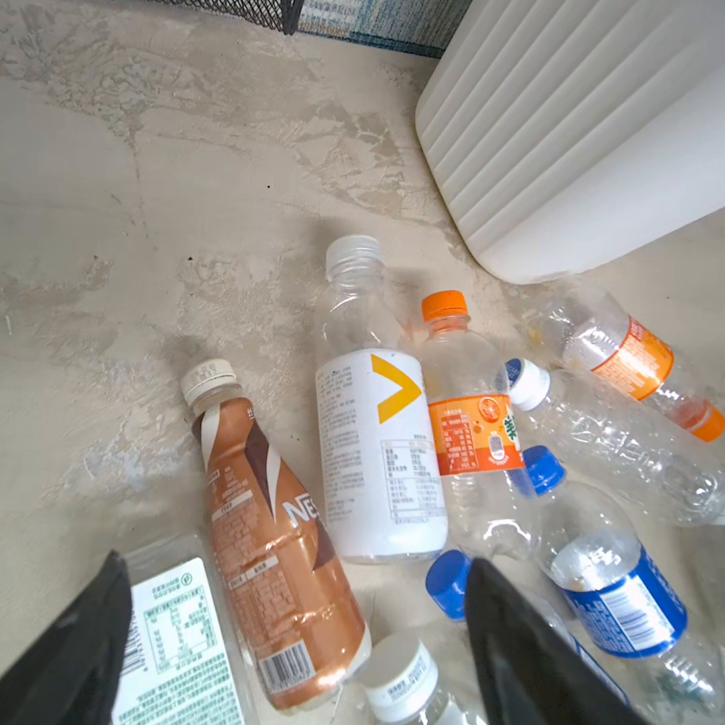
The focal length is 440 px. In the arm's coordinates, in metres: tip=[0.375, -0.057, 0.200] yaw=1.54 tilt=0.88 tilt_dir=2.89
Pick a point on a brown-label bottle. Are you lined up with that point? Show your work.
Brown-label bottle: pixel (279, 538)
Spot straight below the gripper: (219, 545)
Gap right in the image ≈ 0.027 m
Gap up in the image ≈ 0.003 m
Image right, in the arm's axes = (cos(yaw), sin(yaw)) = (cos(1.54), sin(1.54)) = (0.031, 1.000)
Image up, in the arm's axes = (-sin(yaw), cos(yaw)) = (-1.000, 0.031)
Move = gap right × image right + gap up × image up = 0.027 × (0.031, 1.000) + 0.003 × (-1.000, 0.031) = (-0.002, 0.027) m
Target = tip + move = (0.375, -0.057) + (-0.002, 0.027) = (0.373, -0.030) m
Distance to move = √((-0.002)² + 0.027²) = 0.027 m
Lined up (within 0.02 m)? 0.027 ≥ 0.02, so no
